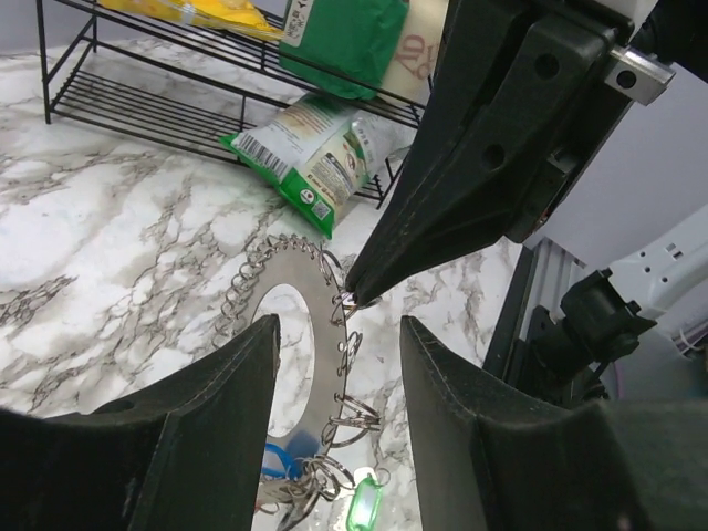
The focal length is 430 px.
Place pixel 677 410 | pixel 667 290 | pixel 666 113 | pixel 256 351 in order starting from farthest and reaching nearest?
pixel 666 113
pixel 667 290
pixel 256 351
pixel 677 410

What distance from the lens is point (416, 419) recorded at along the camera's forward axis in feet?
0.360

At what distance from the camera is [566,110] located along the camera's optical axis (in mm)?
145

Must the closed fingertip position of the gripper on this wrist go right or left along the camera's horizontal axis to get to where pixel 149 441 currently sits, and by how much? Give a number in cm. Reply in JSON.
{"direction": "left", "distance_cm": 2.1}

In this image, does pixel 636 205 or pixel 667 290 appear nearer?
pixel 667 290

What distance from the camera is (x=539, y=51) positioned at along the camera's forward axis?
13.3cm

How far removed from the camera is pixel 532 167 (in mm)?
168

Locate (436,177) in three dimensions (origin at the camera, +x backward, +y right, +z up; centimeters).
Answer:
(-16.6, 3.0, 3.6)

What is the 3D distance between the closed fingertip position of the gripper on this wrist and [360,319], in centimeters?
34.4

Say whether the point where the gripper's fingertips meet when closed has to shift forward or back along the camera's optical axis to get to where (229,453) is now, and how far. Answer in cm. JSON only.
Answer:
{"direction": "back", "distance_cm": 5.7}

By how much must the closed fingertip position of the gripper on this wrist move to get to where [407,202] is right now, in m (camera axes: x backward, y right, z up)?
(-0.023, 0.026, 0.046)

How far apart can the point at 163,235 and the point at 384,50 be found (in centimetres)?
32.5

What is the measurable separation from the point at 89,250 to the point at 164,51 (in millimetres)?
444

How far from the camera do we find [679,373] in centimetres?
69.2

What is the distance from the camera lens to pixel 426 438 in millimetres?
95

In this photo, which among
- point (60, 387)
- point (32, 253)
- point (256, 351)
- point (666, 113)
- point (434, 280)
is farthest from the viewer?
point (666, 113)

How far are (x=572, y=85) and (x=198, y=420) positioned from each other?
5.43 inches

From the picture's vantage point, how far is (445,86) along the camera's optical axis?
0.519ft

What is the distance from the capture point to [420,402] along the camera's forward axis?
103 millimetres

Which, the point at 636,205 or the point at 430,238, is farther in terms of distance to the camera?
the point at 636,205

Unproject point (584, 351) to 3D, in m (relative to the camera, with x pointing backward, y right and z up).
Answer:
(-0.510, 0.270, -0.095)

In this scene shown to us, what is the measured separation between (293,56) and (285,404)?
36.5cm

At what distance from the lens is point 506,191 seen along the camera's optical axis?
184 millimetres

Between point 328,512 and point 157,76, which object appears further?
point 157,76

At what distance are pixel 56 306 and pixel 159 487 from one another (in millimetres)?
371

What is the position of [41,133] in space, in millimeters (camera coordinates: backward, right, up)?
(-474, -349, 152)

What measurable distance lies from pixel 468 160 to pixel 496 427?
12.7 cm
